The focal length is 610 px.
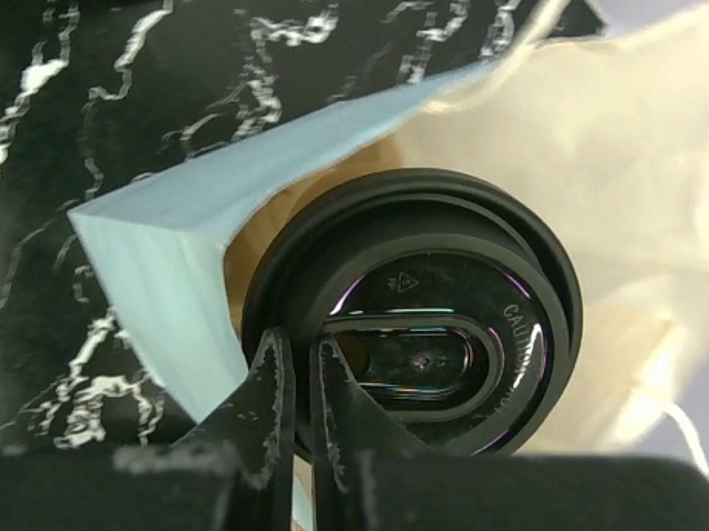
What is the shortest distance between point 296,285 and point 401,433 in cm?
6.9

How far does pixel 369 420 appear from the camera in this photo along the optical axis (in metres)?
0.09

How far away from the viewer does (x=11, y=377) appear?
348 mm

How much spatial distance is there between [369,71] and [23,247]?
27.5cm

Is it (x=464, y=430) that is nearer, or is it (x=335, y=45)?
(x=464, y=430)

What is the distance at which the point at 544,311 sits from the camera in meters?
0.15

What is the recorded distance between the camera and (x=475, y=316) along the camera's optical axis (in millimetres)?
149

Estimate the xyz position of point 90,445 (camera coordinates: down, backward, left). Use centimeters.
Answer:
(11.7, -37.7, 17.1)

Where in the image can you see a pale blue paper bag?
(173,267)

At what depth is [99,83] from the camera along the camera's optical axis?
35.9cm

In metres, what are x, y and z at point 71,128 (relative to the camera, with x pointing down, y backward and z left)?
(-0.083, -0.353, 0.172)

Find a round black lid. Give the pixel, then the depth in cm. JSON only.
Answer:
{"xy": [427, 313], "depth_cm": 14.7}

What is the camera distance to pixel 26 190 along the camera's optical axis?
0.34m

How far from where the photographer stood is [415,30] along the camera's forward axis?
0.48m

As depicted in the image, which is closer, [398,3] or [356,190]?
[356,190]

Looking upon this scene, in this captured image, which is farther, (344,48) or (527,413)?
(344,48)

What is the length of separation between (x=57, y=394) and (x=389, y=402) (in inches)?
11.40

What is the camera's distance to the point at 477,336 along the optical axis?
0.15 metres

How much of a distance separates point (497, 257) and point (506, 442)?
51 millimetres
